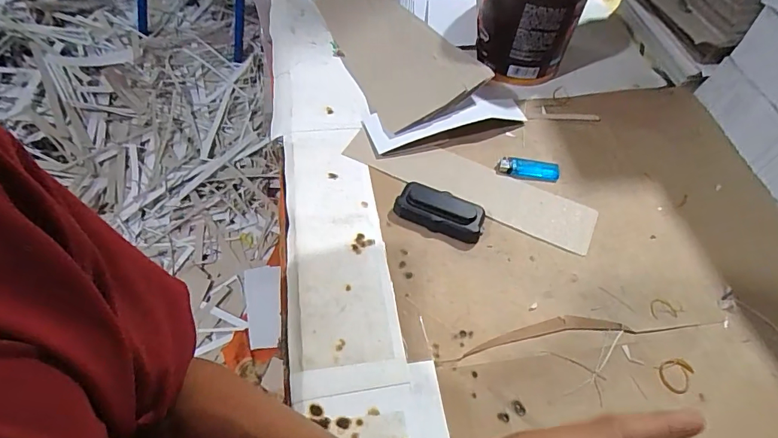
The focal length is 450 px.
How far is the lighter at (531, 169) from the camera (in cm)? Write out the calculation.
Opposite edges: (496, 165), (559, 174)
Physical size ≈ 8.6 cm
Size in the image = √((559 − 496)² + (174 − 165)²) = 64 px
Depth = focal length × physical size ÷ size in the image = 450 × 8.6 ÷ 64 = 60.5 cm
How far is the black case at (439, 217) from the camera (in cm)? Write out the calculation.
Opposite edges: (396, 197), (482, 227)
Physical size ≈ 11.0 cm
Size in the image = √((482 − 396)² + (227 − 197)²) = 91 px
Depth = focal length × physical size ÷ size in the image = 450 × 11.0 ÷ 91 = 54.4 cm
